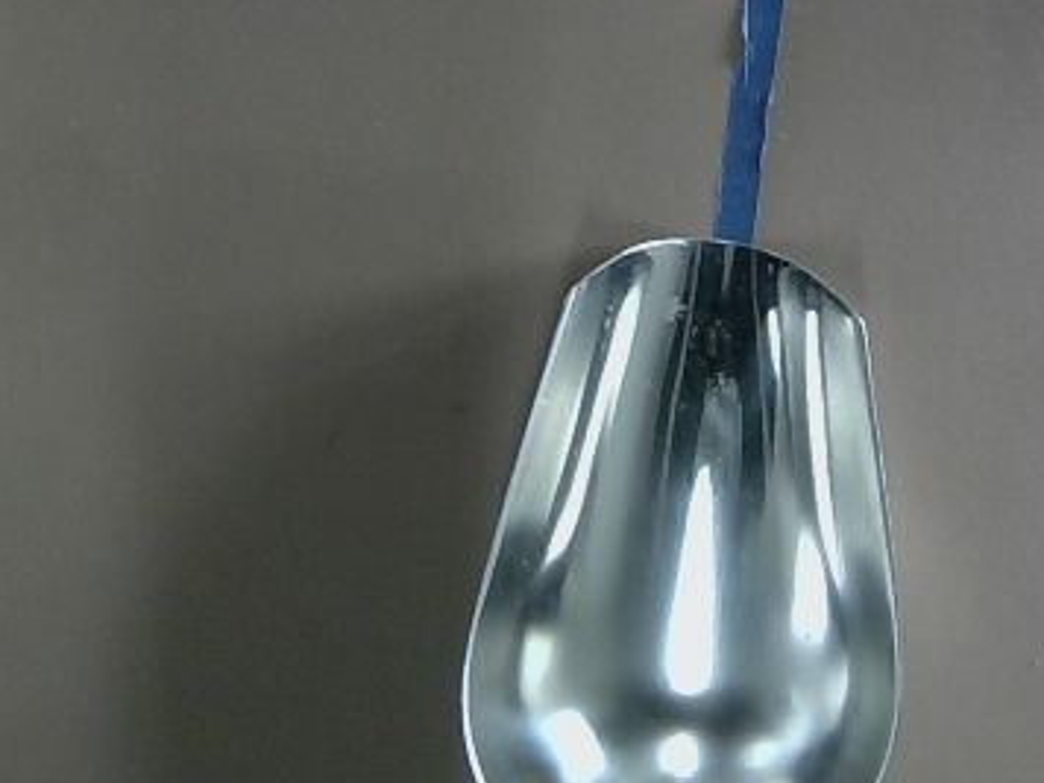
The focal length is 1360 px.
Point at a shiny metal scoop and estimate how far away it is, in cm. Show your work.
Pixel: (687, 631)
Opposite edges: (482, 582), (892, 582)
Apparent span = 892 - 482 = 410 px
Real span ~ 9.5 cm
Distance = focal length * real span / apparent span = 1360 * 9.5 / 410 = 31.5 cm
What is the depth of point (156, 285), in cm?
33.5
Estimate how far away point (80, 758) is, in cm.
34.3
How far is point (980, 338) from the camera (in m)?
0.337
